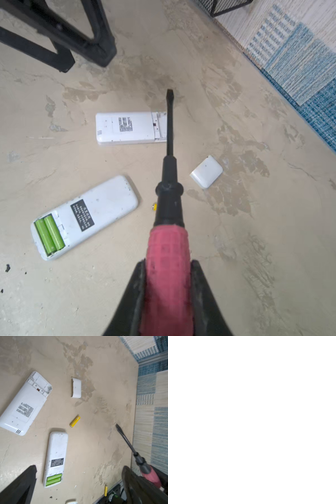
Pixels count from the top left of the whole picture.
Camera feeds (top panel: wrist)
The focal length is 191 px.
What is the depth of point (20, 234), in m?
0.247
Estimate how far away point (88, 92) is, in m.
0.345
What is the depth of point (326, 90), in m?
0.420
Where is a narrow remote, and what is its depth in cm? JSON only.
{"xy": [100, 205], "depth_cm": 26.3}
